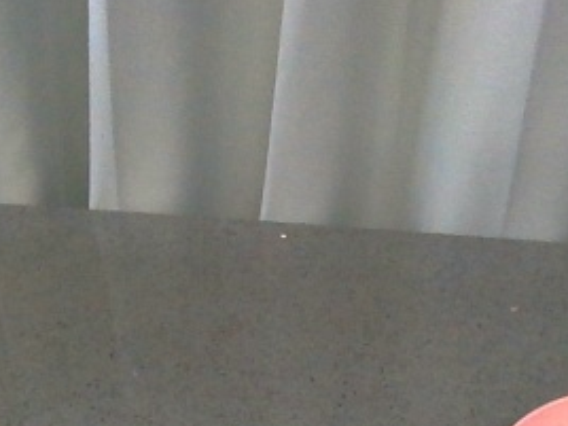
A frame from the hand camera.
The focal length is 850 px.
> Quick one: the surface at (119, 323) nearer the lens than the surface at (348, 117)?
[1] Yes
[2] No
1
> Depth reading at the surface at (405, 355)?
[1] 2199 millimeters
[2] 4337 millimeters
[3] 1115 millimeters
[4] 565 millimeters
4
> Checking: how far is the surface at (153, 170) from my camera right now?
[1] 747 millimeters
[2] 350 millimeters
1
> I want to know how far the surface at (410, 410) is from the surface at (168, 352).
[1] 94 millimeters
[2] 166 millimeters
2
